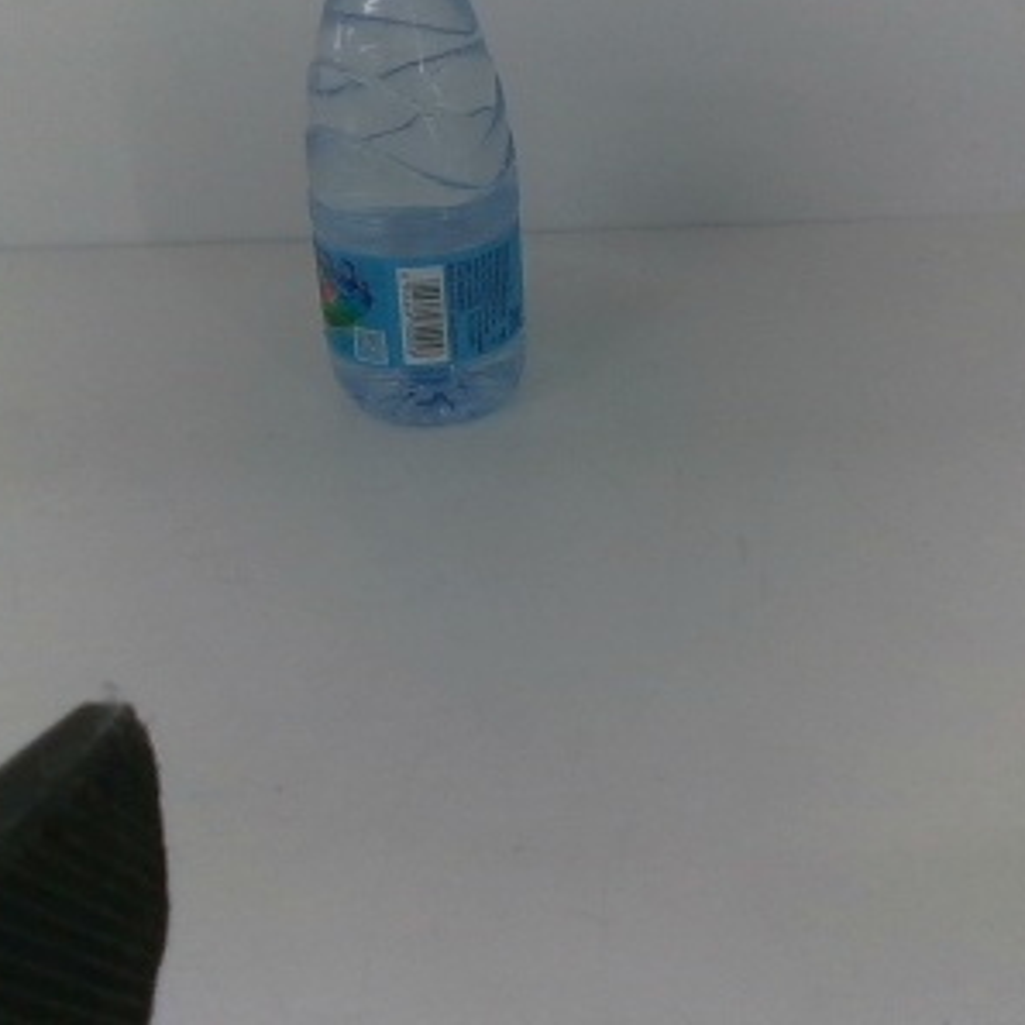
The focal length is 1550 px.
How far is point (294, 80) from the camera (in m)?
0.606
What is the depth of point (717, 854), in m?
0.339
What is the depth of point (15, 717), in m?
0.385
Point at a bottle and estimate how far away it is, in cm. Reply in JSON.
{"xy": [411, 149], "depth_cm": 46.2}
